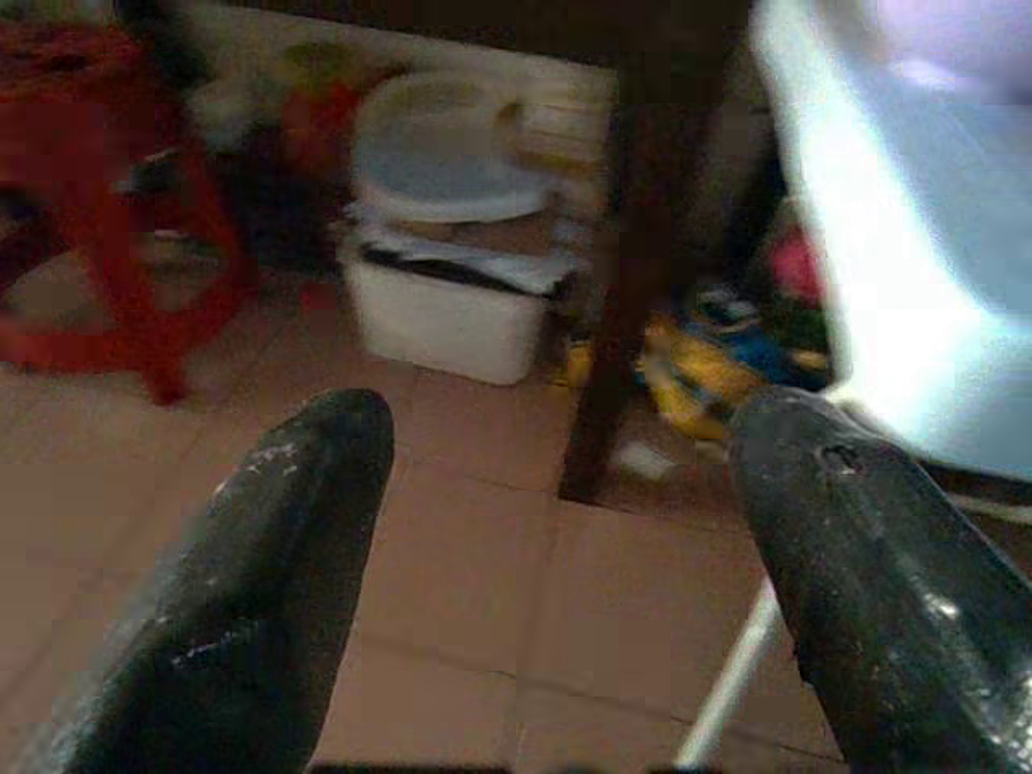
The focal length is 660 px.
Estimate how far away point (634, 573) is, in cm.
85.6
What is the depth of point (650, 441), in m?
0.995
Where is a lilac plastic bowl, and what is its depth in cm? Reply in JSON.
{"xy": [937, 57], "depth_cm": 26.7}
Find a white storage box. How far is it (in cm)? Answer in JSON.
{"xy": [471, 331], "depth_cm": 95.9}
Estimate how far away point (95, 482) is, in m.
0.870
